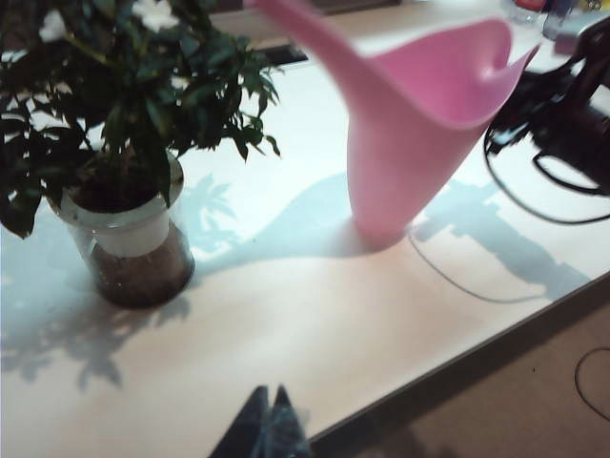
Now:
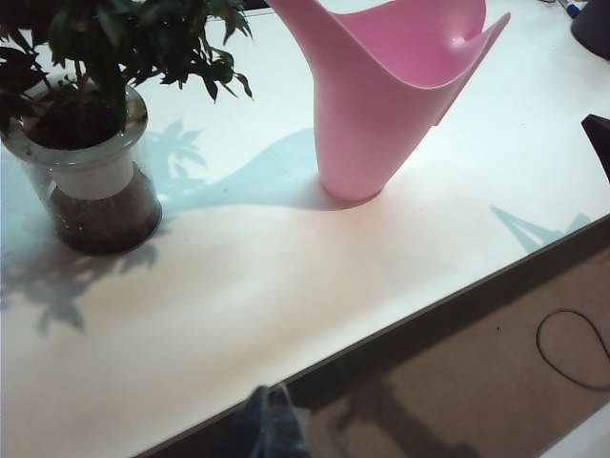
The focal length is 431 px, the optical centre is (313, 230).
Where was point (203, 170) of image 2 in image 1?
[233, 222]
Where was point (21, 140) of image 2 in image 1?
[68, 205]
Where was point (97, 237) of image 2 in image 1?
[134, 291]
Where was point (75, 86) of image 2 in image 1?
[119, 155]
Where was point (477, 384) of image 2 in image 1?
[515, 430]
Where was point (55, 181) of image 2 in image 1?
[96, 240]
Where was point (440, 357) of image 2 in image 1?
[475, 401]
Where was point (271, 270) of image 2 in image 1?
[300, 320]
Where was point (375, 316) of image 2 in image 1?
[406, 366]
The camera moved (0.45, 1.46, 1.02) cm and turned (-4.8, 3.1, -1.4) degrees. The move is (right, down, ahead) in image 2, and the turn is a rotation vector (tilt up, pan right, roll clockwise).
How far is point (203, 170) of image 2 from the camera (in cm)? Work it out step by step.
Same point in image 1: (233, 222)
Lens distortion: small
Corrected for the turn = (233, 222) rotated by (4.8, -3.1, 1.4) degrees = (209, 183)
Disparity in y = 183 - 170 = 13 px
Pixels from centre = 183 - 230 = -47 px
Depth = (focal length * move down - pixels from centre * move ahead) / disparity = (431 * 1.46 - (-47) * 1.02) / 13 = (629.26 - (-47.94)) / 13 = 677.2 / 13 = 52.1 cm
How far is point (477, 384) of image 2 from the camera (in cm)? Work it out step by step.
Same point in image 1: (515, 430)
Lens distortion: small
Corrected for the turn = (515, 430) rotated by (4.8, -3.1, 1.4) degrees = (477, 388)
Disparity in y = 388 - 384 = 4 px, too small to triangulate
Depth by eye ~ 119.4 cm
